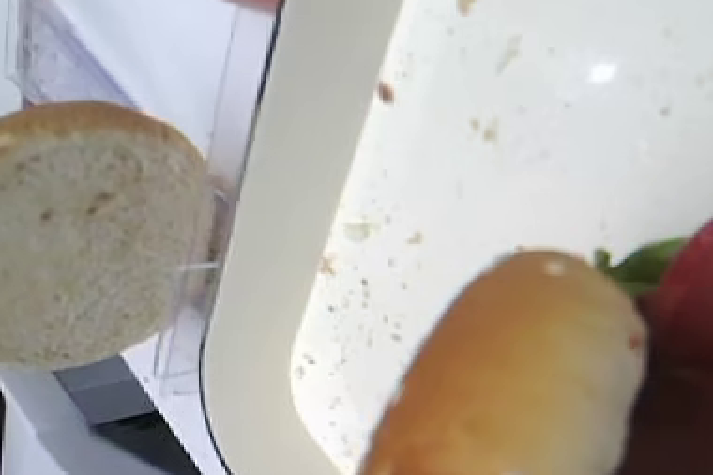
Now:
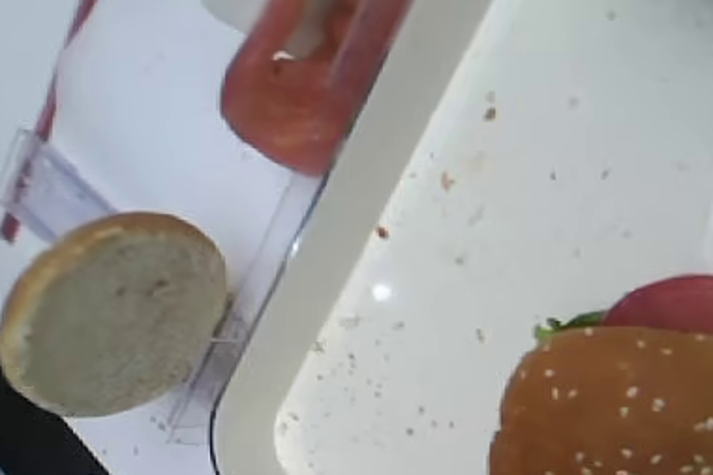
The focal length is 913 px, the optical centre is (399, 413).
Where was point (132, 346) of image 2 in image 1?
[95, 279]
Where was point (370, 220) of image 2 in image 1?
[368, 75]
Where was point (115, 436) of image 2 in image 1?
[151, 365]
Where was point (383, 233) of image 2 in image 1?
[387, 94]
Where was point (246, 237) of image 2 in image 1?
[242, 105]
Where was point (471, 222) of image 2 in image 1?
[501, 68]
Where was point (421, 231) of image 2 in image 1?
[433, 89]
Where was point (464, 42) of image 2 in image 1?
out of view
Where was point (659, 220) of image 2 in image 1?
out of view
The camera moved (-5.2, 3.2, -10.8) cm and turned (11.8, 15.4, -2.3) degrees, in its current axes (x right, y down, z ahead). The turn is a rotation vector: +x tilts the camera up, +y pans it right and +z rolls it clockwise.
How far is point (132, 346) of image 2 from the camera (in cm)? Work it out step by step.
Same point in image 1: (95, 279)
Lens distortion: small
With the camera's turn undone = (95, 279) rotated by (-11.8, -15.4, 2.3) degrees = (-205, 445)
Disparity in x = -205 - 132 = -337 px
Pixels from centre = -205 - 399 = -604 px
Depth = (focal length · move right - pixels from centre · move ahead) / disparity = (913 · (-5.2) - (-604) · (-10.8)) / (-337) = (-4747.6 - 6523.2) / (-337) = -11270.8 / (-337) = 33.4 cm
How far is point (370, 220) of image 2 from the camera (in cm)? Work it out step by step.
Same point in image 1: (368, 75)
Lens distortion: small
With the camera's turn undone = (368, 75) rotated by (-11.8, -15.4, 2.3) degrees = (132, 262)
Disparity in x = 132 - 370 = -238 px
Pixels from centre = 132 - 399 = -267 px
Depth = (focal length · move right - pixels from centre · move ahead) / disparity = (913 · (-5.2) - (-267) · (-10.8)) / (-238) = (-4747.6 - 2883.6) / (-238) = -7631.2 / (-238) = 32.1 cm
